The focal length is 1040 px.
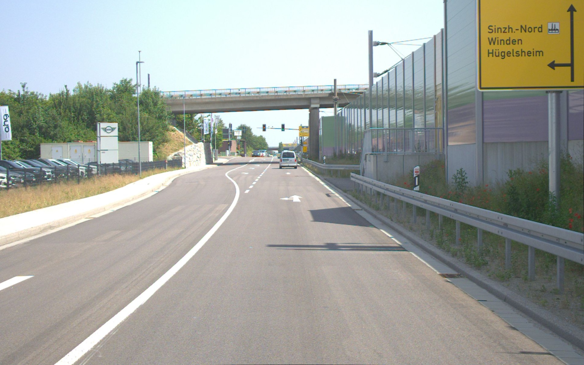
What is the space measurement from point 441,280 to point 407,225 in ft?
32.4

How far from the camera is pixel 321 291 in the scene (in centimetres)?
1264

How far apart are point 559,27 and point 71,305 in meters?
9.80

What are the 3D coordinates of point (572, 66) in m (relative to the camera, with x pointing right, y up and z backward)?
(4.70, 1.86, -17.37)

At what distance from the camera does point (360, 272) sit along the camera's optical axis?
14796mm

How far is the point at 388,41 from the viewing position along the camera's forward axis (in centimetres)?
7184

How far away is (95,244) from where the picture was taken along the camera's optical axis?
1989 cm

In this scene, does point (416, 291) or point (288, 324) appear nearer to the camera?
point (288, 324)

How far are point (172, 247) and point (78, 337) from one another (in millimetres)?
9345

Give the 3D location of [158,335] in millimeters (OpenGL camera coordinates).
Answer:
(-1189, -1402, -9409)

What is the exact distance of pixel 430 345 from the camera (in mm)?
8981

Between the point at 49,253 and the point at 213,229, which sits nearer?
the point at 49,253

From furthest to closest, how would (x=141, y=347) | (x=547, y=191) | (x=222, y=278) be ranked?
(x=547, y=191) > (x=222, y=278) > (x=141, y=347)

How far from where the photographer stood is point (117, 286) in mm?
13225

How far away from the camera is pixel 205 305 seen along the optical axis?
11.3 m

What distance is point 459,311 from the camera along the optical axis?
11.0m

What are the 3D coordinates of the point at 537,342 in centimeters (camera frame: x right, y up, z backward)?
(221, -145, -932)

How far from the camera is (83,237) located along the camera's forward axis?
2163 cm

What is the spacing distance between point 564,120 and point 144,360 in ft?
54.6

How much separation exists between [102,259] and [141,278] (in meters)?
3.24

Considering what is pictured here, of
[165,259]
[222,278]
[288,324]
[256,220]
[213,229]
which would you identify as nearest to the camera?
[288,324]

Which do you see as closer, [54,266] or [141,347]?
[141,347]

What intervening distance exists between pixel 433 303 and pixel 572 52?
736 centimetres
